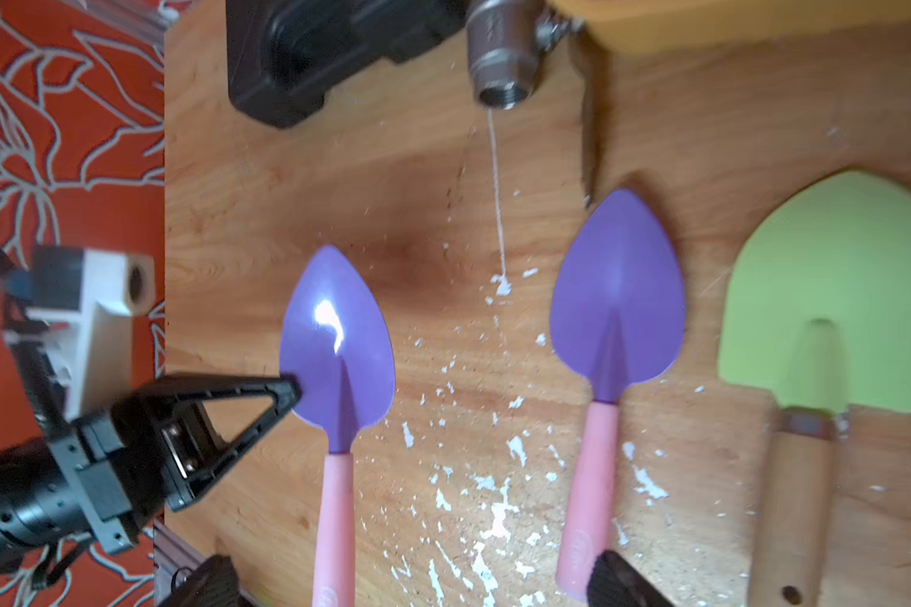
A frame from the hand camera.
Given the pink handle seen at (584, 543) and the wooden handle seen at (788, 555), return the one farther from the camera.
(A) the wooden handle (B) the pink handle
Answer: B
Width of the pink handle seen at (584, 543) please.
(A) 0.6 cm (B) 0.3 cm (C) 2.4 cm (D) 1.2 cm
Answer: C
